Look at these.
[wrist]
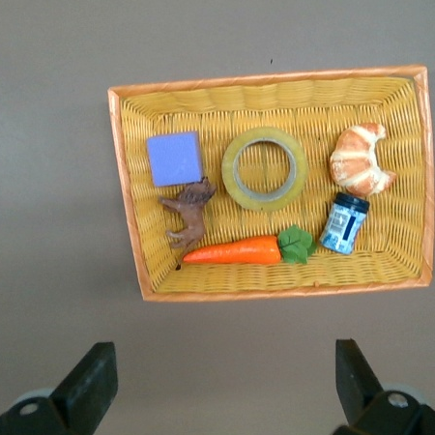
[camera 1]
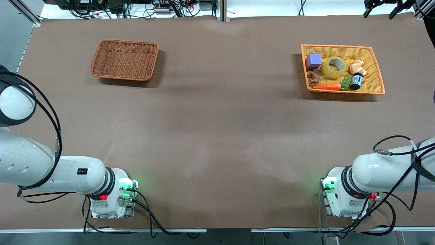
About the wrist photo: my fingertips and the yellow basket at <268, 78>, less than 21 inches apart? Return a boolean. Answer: True
